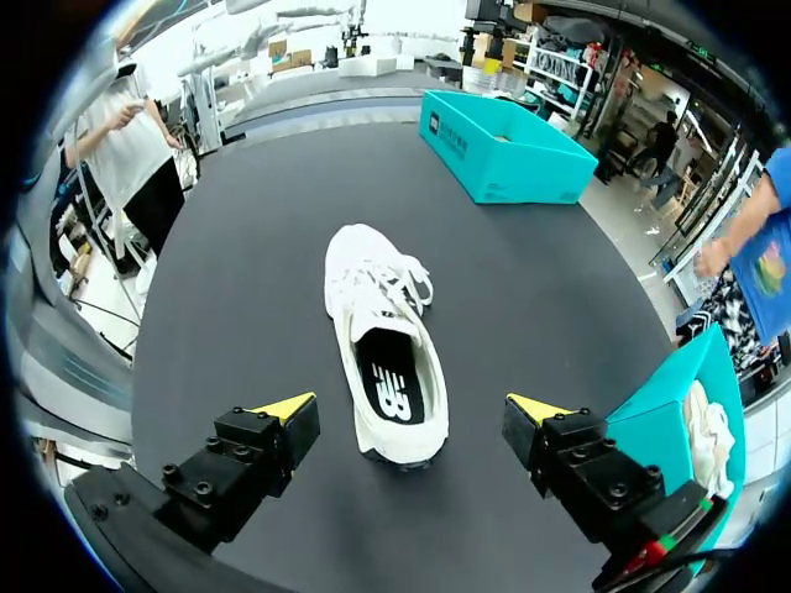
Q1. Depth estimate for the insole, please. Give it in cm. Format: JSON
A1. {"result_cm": 24.9}

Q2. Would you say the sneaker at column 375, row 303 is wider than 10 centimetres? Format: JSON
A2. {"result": false}

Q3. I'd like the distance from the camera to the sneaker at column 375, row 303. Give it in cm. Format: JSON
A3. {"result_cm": 20.7}

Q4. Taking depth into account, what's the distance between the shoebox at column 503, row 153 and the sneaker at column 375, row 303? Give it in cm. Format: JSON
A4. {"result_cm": 34.7}

